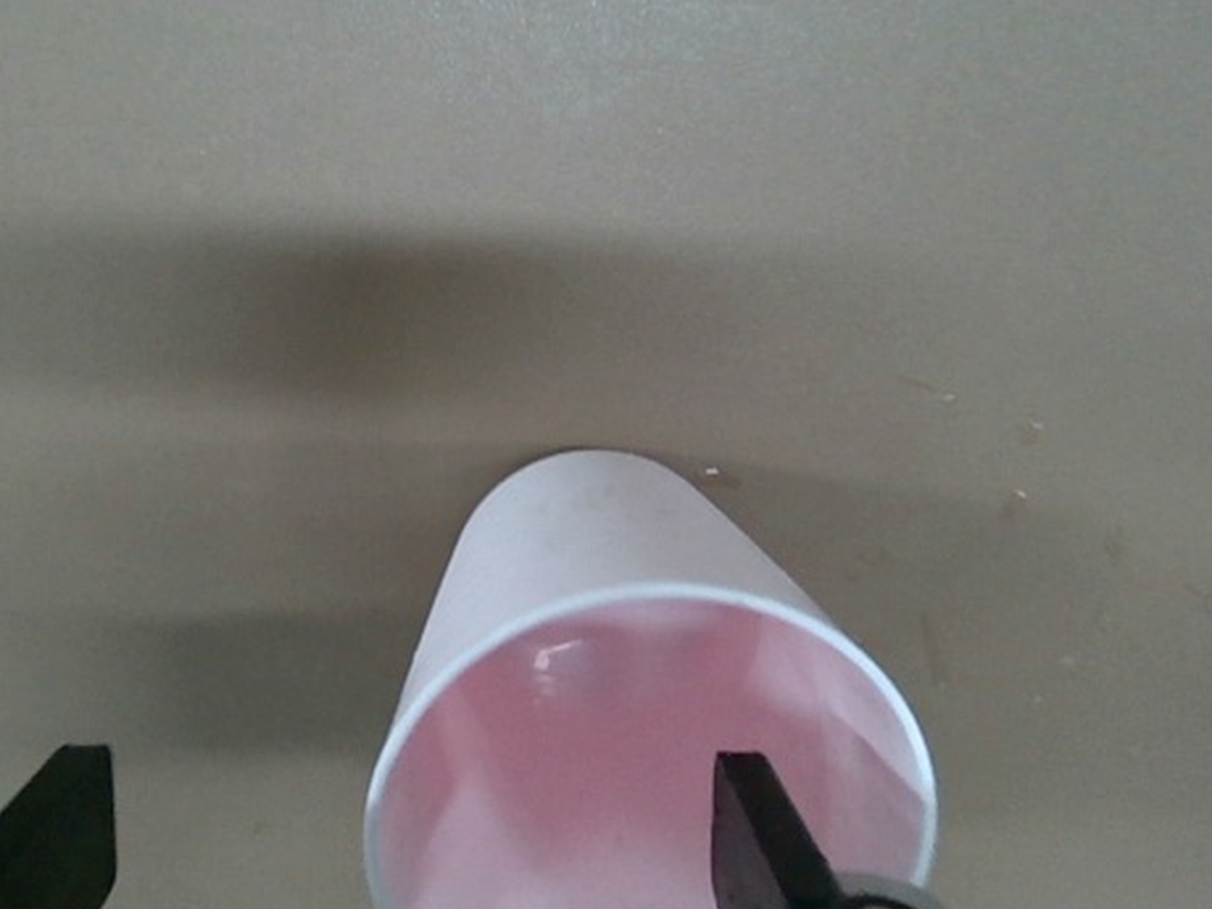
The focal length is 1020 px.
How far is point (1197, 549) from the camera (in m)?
0.21
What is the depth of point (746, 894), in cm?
13.0
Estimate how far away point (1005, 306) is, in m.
0.20
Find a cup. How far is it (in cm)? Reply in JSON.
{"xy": [612, 638], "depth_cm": 21.5}
